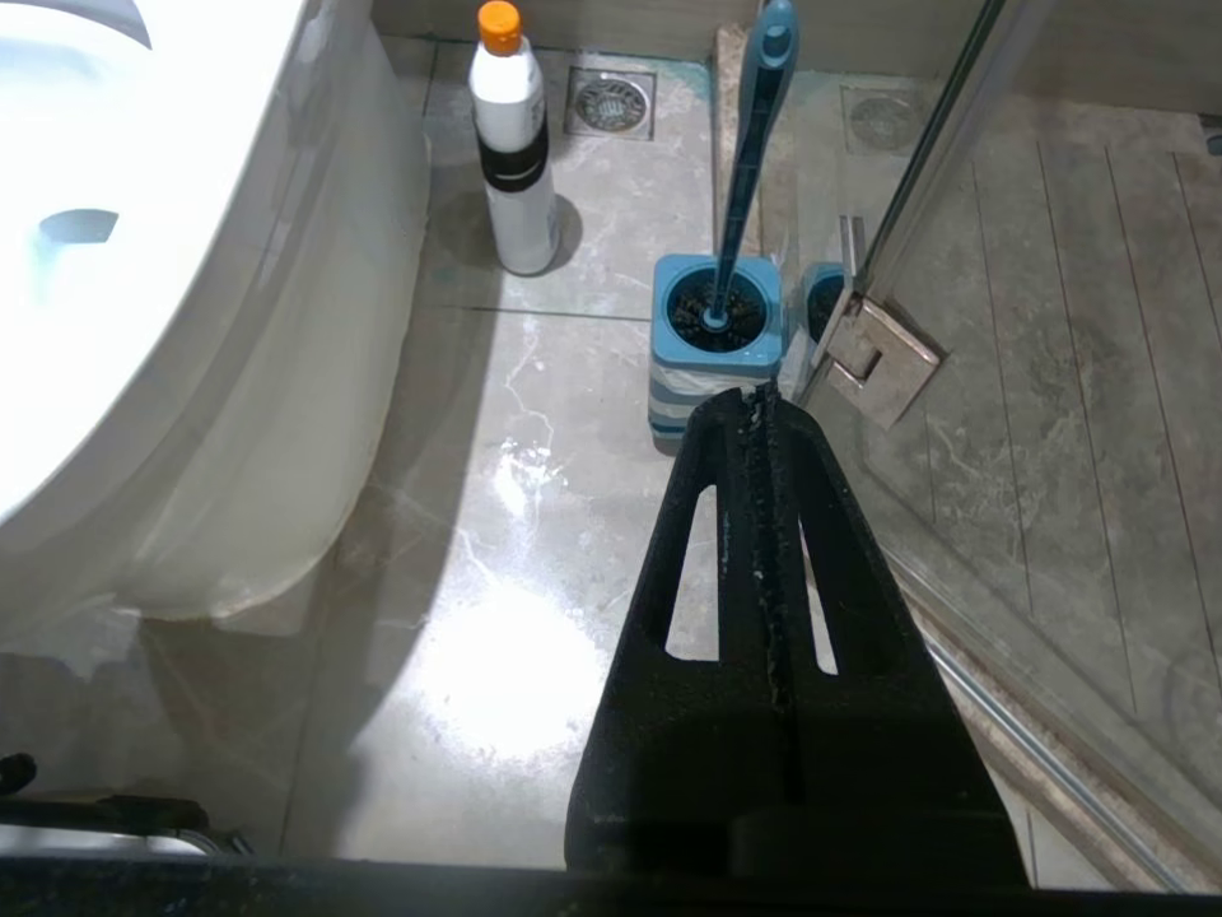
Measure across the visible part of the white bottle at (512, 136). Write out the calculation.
Real span ≈ 5.8 cm
Edge pixels: (479, 142), (548, 131)
Span in the image = √((548 - 479)² + (142 - 131)²) = 70 px
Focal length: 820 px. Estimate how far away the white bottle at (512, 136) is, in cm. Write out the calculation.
Distance from the camera = focal length × real span / span in the image = 820 × 5.8 / 70 = 67.9 cm
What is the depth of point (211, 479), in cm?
48.3
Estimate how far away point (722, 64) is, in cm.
88.6
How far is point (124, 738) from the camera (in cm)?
66.2
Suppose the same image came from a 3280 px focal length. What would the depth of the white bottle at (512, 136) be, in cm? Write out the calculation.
Distance from the camera = focal length × real span / span in the image = 3280 × 5.8 / 70 = 271.8 cm
